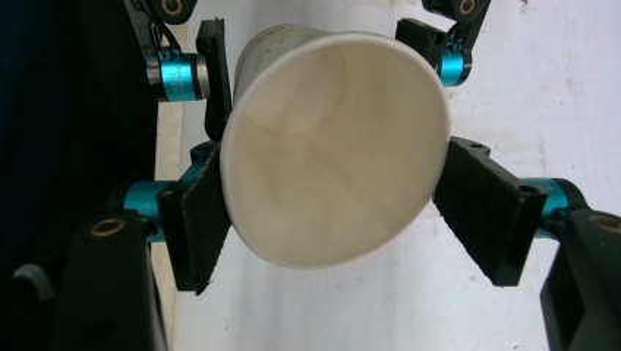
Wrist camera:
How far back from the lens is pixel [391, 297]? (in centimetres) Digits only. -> 20.3
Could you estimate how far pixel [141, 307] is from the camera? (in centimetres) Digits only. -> 5.0
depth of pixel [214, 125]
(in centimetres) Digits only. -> 10.8
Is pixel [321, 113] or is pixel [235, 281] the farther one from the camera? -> pixel [235, 281]
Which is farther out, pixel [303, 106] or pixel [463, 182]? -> pixel [303, 106]
